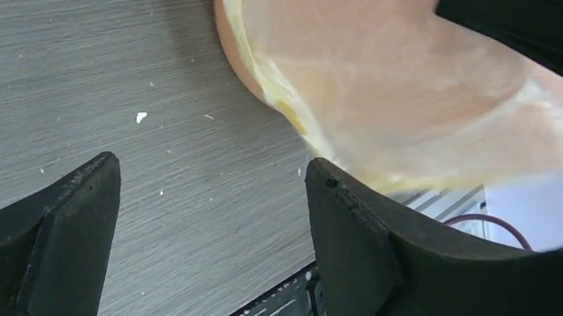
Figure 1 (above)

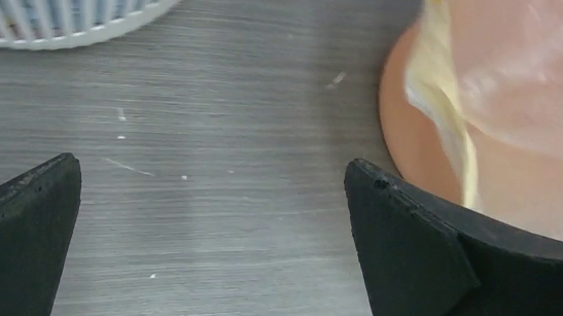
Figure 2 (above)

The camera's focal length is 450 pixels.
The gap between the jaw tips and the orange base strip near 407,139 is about 25 cm.
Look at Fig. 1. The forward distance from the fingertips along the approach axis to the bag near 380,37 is 9 cm.
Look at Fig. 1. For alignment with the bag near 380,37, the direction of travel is right.
